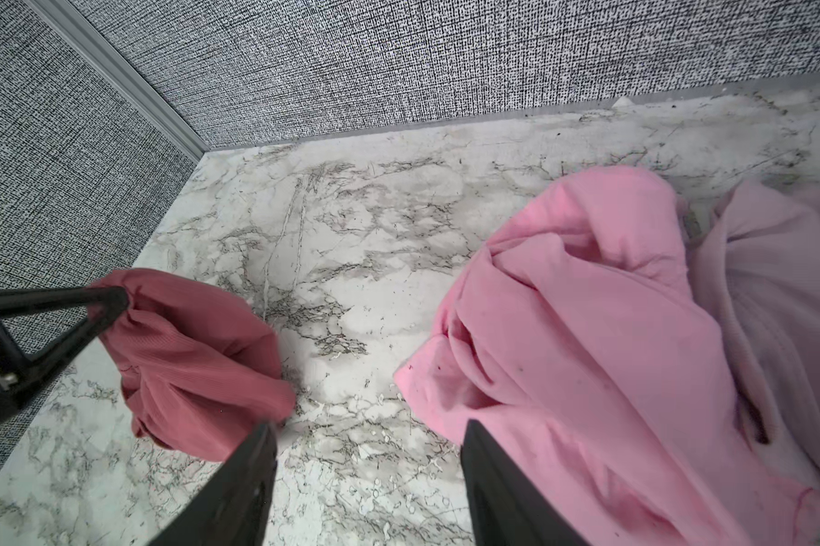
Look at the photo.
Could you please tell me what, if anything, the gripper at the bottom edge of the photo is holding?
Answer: Nothing; it looks empty.
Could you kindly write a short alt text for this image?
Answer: Crumpled cloths on a marble-patterned surface, with black grippers reaching in.
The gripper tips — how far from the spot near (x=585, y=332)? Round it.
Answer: Around 6 inches, I'd say.
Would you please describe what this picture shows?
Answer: Crumpled red, pink and mauve cloths lie on a marble-patterned surface bordered by grey woven-textured panels, with a black gripper at the bottom and another black tool gripping the red cloth at the left.
